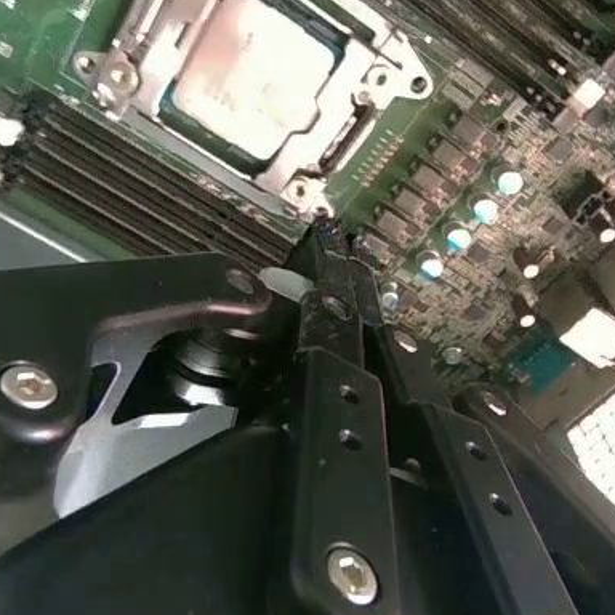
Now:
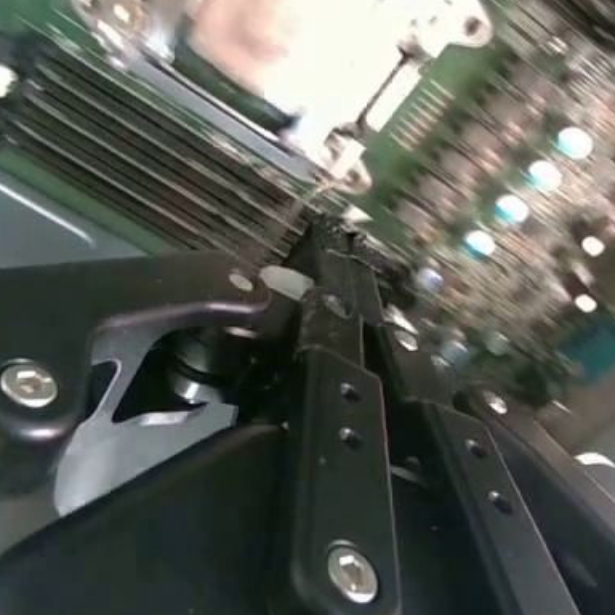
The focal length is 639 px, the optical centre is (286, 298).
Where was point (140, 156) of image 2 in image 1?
[133, 193]
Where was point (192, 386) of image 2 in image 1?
moved
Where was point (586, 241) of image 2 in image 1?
[526, 266]
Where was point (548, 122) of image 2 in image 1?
[489, 164]
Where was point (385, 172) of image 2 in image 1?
[348, 207]
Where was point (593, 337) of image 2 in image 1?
[537, 349]
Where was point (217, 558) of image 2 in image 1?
on the gripper
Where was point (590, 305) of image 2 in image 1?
[530, 321]
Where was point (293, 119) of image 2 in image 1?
[267, 163]
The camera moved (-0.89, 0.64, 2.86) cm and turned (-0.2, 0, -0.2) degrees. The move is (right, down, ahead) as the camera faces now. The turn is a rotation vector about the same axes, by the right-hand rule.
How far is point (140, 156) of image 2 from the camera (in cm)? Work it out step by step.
In image 1: (133, 193)
Lens distortion: small
With the camera's turn undone = (133, 193) rotated by (0.2, 0, 0.2) degrees = (133, 190)
Shift in y = 190 - 156 = 34 px
Pixels from centre = 190 - 298 = -108 px
Depth = (focal length · move down - pixels from centre · move ahead) / shift = (639 · 0.64 - (-108) · 2.86) / 34 = (408.96 - (-308.88)) / 34 = 717.84 / 34 = 21.1 cm
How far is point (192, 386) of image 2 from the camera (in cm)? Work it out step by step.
In image 1: it moved, so can't triangulate
Depth by eye ≈ 10.8 cm
